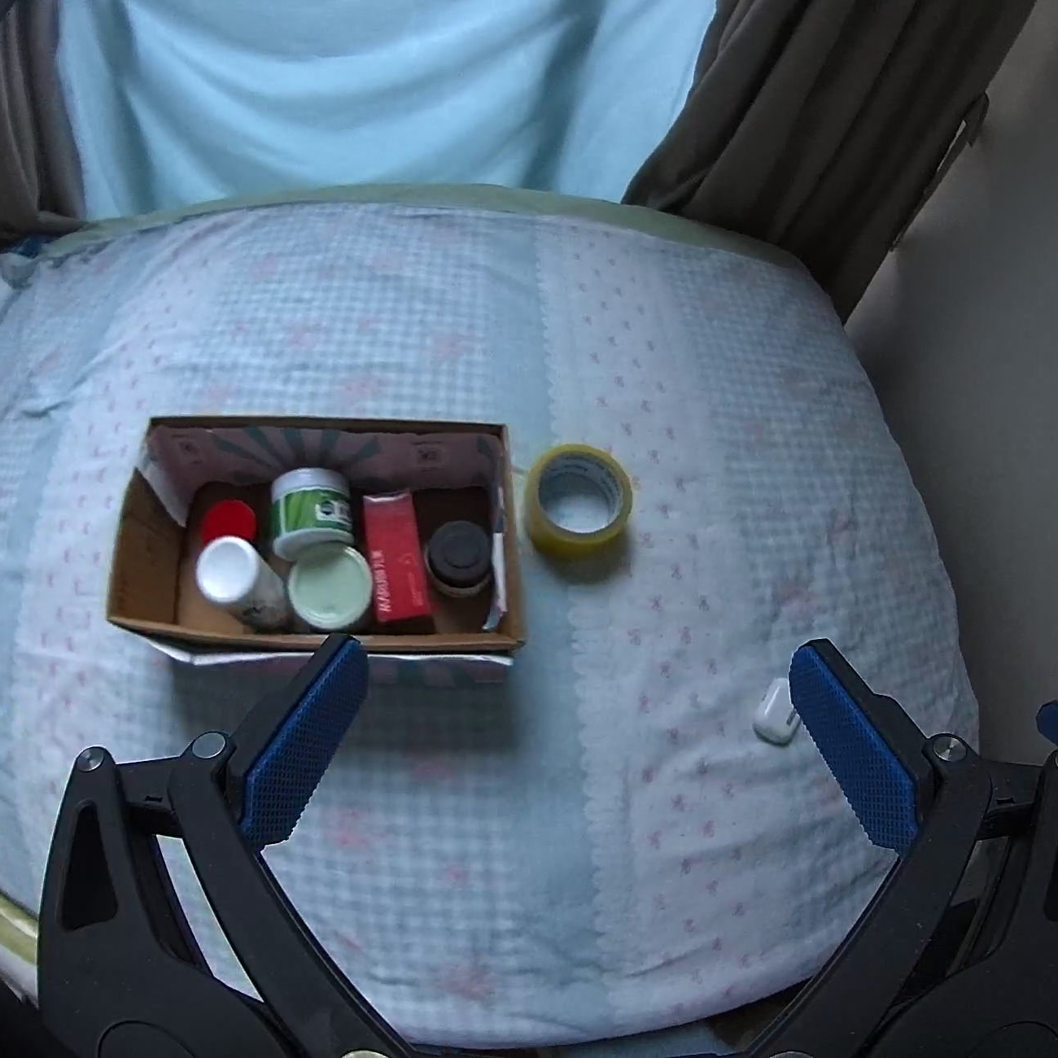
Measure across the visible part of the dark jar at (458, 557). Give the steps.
Physical size ≈ 6.2 cm
Edge pixels: (457, 520), (460, 598)
Size in the image = √((460 - 457)² + (598 - 520)²) = 78 px
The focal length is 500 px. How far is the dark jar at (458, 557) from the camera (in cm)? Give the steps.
Distance from the camera = focal length × physical size / size in the image = 500 × 6.2 / 78 = 39.7 cm
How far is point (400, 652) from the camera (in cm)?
29.2
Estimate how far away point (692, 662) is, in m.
0.43
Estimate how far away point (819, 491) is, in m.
0.54
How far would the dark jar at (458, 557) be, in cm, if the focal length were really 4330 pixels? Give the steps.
Distance from the camera = focal length × physical size / size in the image = 4330 × 6.2 / 78 = 344.2 cm
